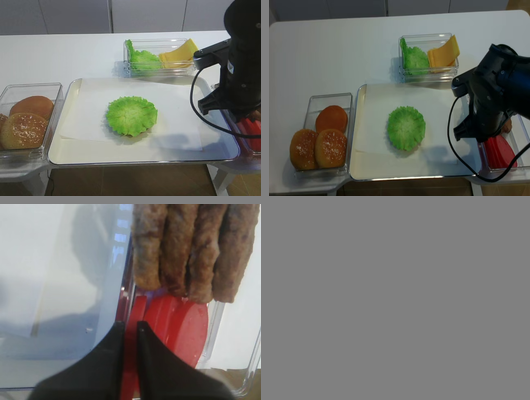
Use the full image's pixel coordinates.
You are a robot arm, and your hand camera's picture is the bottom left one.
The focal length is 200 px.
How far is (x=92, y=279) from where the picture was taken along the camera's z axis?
0.549 feet

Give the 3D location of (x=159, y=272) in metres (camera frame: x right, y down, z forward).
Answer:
(0.017, -0.014, 0.121)

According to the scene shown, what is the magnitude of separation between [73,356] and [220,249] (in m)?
0.15

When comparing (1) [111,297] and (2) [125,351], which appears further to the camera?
(1) [111,297]

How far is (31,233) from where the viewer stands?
14.5cm

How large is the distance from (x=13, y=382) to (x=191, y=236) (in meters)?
0.16

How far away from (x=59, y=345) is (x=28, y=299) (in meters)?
0.05

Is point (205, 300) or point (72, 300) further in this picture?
point (72, 300)

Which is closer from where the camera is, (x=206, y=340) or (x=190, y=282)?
(x=190, y=282)

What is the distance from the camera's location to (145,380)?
0.232 feet

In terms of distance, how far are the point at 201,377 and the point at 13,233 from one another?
14.9cm

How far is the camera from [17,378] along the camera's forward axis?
15.6 cm

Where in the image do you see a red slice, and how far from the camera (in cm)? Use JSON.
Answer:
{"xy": [130, 368], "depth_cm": 10.7}

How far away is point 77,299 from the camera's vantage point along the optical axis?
168mm

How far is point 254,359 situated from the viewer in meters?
0.26

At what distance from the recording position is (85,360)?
7.5 cm

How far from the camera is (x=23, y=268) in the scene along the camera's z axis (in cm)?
14.9

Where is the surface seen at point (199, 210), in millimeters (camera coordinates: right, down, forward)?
(38, -47, 111)
